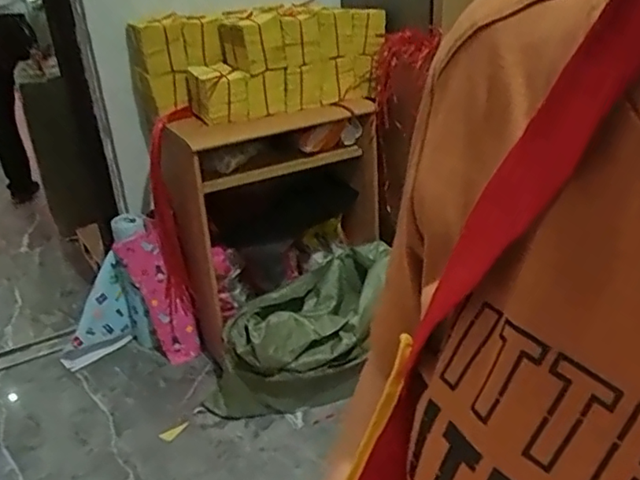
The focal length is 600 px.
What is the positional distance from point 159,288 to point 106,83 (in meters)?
0.731

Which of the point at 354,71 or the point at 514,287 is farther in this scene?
the point at 354,71

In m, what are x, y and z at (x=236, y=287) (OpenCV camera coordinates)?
(-0.295, 0.169, 2.108)

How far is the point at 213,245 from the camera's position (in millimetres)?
1916

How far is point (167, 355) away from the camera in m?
2.112

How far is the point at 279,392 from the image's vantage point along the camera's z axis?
181.3 centimetres

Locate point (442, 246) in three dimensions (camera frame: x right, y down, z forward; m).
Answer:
(0.049, 0.003, 0.241)

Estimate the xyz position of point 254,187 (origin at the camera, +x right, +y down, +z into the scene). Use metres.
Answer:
(-0.205, -0.164, 1.872)

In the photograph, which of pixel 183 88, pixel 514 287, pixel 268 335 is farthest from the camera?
pixel 183 88

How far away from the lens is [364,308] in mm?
1753

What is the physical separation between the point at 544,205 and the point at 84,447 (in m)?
1.866

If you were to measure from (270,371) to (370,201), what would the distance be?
0.751 m

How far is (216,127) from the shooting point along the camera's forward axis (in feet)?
5.603

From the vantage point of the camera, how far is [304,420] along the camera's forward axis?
71.75 inches

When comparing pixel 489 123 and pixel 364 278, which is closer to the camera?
pixel 489 123

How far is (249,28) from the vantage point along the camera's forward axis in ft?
5.713

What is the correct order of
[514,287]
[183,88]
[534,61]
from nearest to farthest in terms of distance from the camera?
1. [514,287]
2. [534,61]
3. [183,88]

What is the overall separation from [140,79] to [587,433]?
188.3cm

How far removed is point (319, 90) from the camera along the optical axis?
188.6 cm

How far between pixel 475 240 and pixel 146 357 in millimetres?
2076

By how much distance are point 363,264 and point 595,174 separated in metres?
1.692

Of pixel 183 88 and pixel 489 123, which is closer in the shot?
pixel 489 123

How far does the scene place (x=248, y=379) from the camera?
1773mm
